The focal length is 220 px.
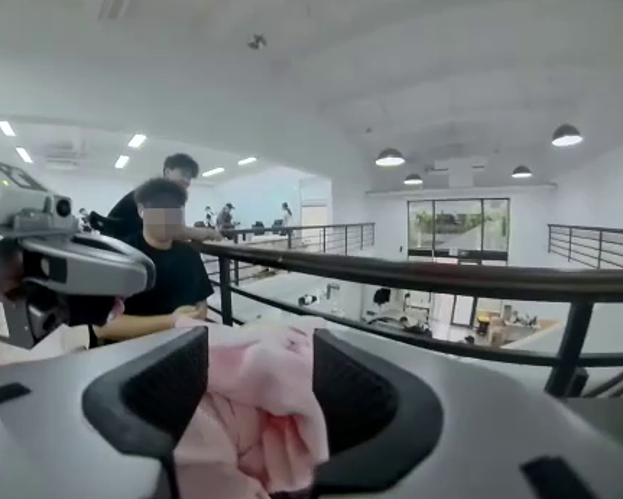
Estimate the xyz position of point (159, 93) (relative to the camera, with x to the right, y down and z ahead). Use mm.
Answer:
(-1631, -1753, 1665)

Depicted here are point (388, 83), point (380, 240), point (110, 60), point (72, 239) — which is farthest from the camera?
point (380, 240)

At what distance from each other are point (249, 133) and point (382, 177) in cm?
449.6

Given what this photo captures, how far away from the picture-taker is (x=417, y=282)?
606 millimetres

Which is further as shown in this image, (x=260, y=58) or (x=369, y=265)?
(x=260, y=58)

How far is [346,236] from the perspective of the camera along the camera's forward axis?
18.322ft

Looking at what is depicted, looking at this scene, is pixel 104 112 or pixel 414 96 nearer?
pixel 104 112

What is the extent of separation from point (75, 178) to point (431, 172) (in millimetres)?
9163

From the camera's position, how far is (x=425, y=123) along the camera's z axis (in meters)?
3.960

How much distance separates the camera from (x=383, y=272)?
2.150 feet

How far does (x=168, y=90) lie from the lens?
1.731m

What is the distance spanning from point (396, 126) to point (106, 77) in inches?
198.16

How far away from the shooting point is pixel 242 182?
5.503 m

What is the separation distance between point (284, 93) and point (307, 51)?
0.857 m

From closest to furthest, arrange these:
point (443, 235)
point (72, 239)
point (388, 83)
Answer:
point (72, 239) → point (388, 83) → point (443, 235)

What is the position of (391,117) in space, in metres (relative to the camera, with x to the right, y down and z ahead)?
(1.728, -2.606, 3.976)

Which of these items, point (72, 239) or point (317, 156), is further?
point (317, 156)

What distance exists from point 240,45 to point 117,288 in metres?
3.462

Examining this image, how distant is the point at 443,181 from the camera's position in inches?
206.77

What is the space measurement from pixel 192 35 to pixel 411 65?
3126mm

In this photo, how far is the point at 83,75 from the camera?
3.103 ft

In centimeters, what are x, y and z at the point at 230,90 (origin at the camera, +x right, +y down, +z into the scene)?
(-102.5, -218.2, 235.7)

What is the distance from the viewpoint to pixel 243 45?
2089 millimetres
